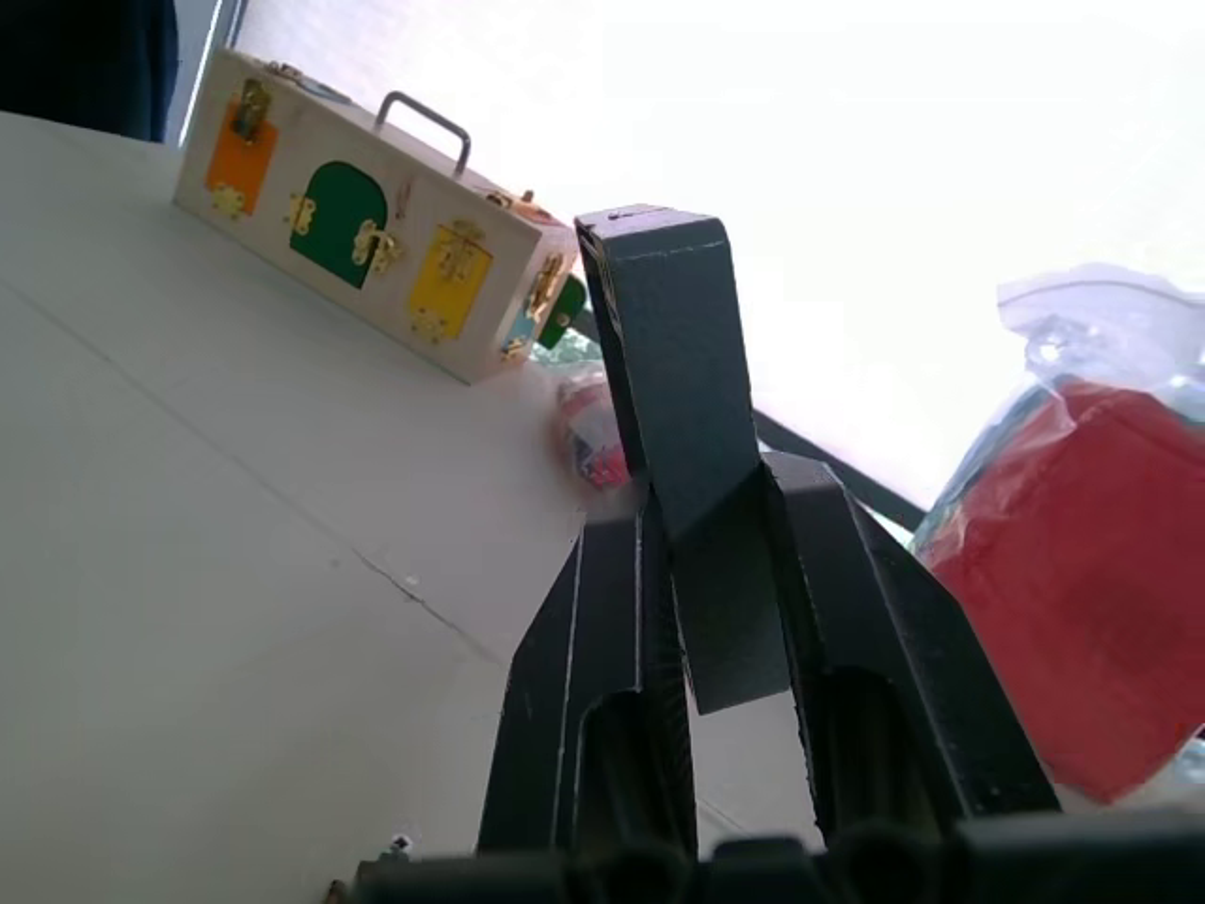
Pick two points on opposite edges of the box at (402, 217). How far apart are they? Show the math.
Real size ≈ 31.5 cm
Endpoints: (200, 93), (550, 308)
Apparent size = sqrt((550 - 200)^2 + (308 - 93)^2) = 411 px
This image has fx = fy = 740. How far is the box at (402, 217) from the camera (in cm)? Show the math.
Distance from the camera = focal length * real size / apparent size = 740 * 31.5 / 411 = 56.7 cm
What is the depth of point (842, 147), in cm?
72.8
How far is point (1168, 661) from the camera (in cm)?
42.7
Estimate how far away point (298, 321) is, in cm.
51.8
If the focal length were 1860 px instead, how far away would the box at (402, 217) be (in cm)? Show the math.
Distance from the camera = focal length * real size / apparent size = 1860 * 31.5 / 411 = 142.6 cm
